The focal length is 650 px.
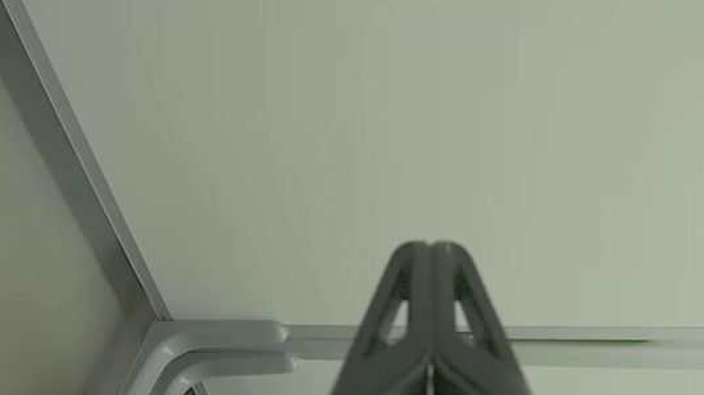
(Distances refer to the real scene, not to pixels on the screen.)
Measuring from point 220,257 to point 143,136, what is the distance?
16.7 cm

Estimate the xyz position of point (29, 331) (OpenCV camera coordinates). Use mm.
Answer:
(-370, 154, 750)

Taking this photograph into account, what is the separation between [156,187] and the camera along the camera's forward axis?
2.407ft

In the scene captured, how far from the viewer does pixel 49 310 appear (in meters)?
0.790

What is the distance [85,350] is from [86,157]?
10.93 inches

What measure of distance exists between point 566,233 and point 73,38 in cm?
54.1

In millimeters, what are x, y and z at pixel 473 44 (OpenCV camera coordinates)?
(115, -143, 607)

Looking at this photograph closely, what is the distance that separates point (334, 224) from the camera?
0.735 m

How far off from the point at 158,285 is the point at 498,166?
0.443 metres

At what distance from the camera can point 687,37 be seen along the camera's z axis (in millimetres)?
569

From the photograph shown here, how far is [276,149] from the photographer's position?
69.1 cm

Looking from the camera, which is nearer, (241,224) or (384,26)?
(384,26)

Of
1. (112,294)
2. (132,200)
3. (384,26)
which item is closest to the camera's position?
(384,26)

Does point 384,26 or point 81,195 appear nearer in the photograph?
point 384,26

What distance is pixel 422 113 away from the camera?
650mm

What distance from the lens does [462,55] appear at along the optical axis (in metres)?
0.615

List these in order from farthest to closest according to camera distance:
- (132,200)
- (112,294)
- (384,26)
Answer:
(112,294)
(132,200)
(384,26)

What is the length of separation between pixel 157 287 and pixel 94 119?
0.748 feet

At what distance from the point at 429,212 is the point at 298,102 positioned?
0.184m

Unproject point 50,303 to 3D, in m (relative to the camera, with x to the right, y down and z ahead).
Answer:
(-0.362, 0.129, 0.791)

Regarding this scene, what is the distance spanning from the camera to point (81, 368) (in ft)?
2.736

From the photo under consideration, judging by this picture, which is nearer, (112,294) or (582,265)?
(582,265)

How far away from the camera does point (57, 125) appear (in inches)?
28.75
